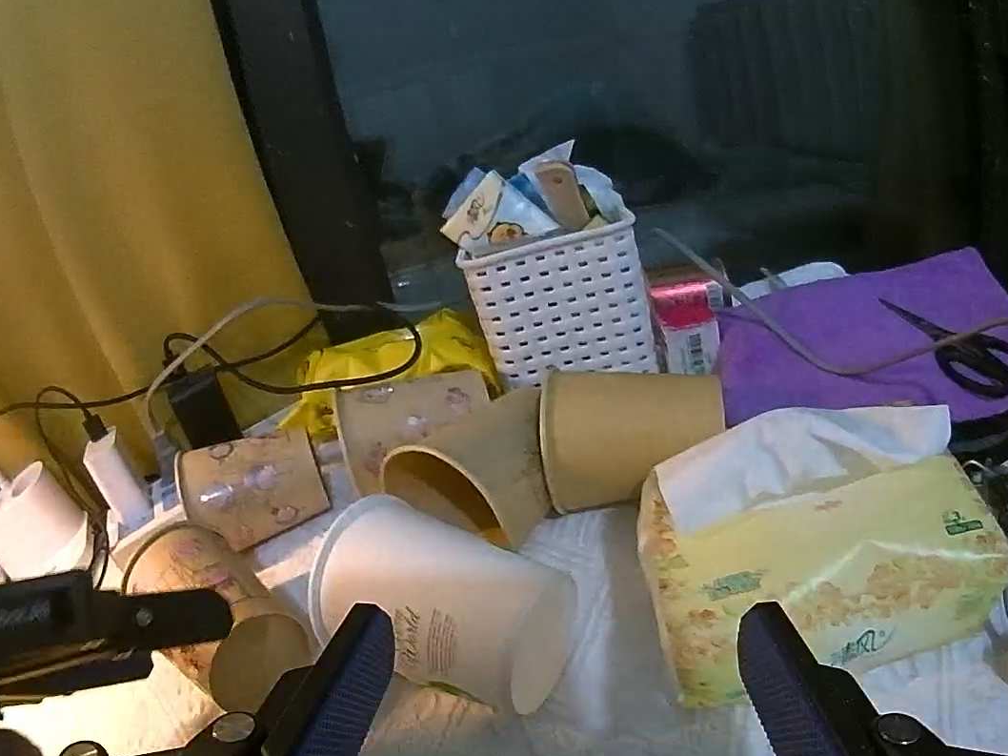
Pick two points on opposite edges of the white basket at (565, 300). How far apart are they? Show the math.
Real span ≈ 9.5 cm
Opposite edges: (480, 321), (646, 291)
Span in pixels = √((646 − 480)² + (321 − 291)²) = 169 px
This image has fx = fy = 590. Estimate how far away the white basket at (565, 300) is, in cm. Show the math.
Distance from the camera = focal length × real span / span in pixels = 590 × 9.5 / 169 = 33.2 cm
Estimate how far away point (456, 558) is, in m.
0.20
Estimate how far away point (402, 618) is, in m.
0.18
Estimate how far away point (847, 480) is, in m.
0.18
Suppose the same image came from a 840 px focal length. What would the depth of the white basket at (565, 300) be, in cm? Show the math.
Distance from the camera = focal length × real span / span in pixels = 840 × 9.5 / 169 = 47.2 cm
